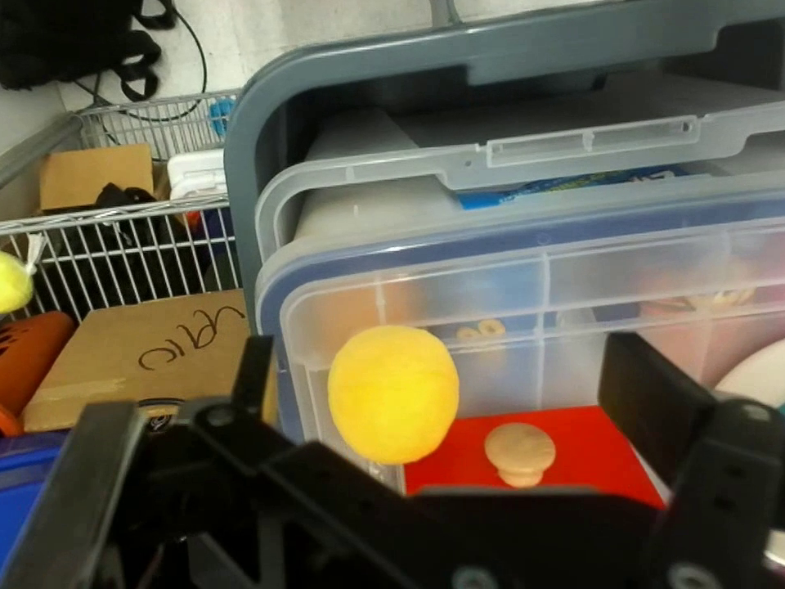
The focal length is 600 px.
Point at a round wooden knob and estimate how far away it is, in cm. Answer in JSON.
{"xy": [521, 448], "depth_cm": 29.9}
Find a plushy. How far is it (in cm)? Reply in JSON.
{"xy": [392, 394], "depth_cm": 27.6}
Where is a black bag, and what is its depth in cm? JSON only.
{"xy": [50, 41], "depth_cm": 97.6}
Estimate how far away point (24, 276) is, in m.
0.697
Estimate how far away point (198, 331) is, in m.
0.651
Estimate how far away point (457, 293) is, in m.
0.309
